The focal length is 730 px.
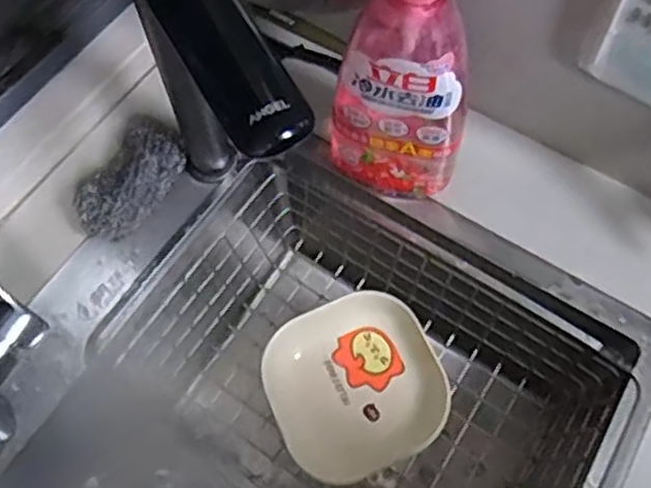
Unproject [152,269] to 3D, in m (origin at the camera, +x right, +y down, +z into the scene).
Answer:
(-0.140, 0.019, 0.604)

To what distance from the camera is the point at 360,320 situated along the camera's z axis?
26.23 inches

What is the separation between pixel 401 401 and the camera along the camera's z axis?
0.64 meters

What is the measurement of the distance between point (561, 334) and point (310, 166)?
0.807 ft

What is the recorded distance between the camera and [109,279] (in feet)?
1.97

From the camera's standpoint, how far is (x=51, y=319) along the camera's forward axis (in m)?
0.58

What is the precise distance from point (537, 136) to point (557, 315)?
16.4 cm

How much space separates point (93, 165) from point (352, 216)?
0.23 m

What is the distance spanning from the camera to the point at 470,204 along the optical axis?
0.62 metres

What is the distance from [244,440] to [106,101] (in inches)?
12.50

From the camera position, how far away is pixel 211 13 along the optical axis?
36.9 centimetres

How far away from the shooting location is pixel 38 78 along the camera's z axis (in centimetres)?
63.0

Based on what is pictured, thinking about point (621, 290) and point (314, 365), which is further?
point (314, 365)

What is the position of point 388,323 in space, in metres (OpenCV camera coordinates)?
(0.057, 0.070, 0.660)

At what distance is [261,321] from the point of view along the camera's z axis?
69.7 cm

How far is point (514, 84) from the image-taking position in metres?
0.60

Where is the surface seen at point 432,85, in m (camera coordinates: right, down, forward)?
(0.072, -0.108, 0.479)

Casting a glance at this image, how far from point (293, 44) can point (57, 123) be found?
0.737 ft

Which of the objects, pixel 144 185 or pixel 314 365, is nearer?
pixel 144 185

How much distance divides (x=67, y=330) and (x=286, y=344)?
0.591ft

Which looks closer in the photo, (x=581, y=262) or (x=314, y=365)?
(x=581, y=262)
